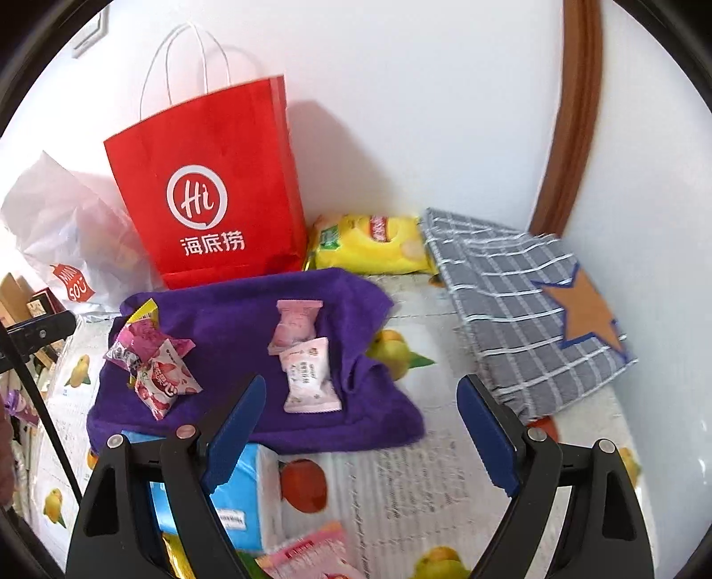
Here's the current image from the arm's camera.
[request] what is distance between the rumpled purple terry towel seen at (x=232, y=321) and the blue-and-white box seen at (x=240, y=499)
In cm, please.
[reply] I get 23.1 centimeters.
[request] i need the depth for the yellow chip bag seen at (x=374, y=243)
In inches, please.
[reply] Around 14.8 inches.
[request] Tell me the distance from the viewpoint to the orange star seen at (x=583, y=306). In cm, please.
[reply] Roughly 30.7 centimeters from the viewpoint.
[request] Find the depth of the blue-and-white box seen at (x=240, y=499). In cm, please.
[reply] Approximately 14.3 centimeters.
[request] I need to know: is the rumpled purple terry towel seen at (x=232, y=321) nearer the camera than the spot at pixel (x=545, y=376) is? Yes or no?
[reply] No
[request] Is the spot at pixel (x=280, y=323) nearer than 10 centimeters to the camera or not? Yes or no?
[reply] No
